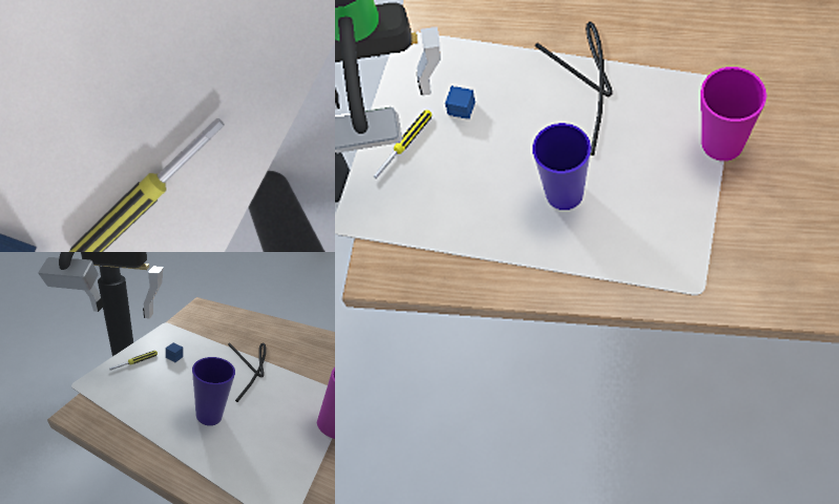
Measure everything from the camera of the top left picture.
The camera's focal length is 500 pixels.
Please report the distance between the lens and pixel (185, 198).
Roughly 26.9 centimeters
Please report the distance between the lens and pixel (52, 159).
Roughly 25.8 centimeters
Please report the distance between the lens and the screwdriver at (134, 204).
Roughly 25.5 centimeters
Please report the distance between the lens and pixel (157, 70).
Roughly 24.3 centimeters
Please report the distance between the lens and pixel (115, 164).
Roughly 26.1 centimeters
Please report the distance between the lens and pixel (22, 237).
Roughly 27.6 centimeters
